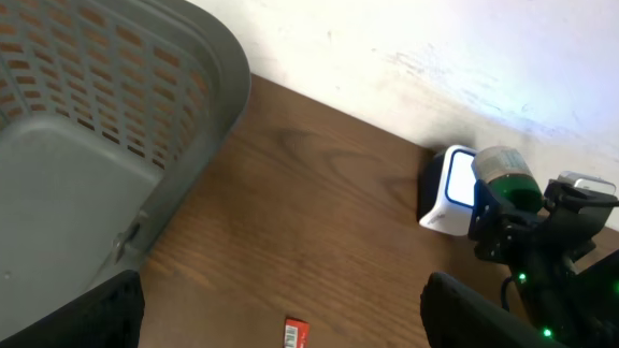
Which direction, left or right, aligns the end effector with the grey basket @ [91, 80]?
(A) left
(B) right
A
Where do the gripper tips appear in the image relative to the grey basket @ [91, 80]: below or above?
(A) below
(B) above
A
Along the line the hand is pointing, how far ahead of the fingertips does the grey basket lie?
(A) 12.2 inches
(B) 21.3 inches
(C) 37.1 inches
A
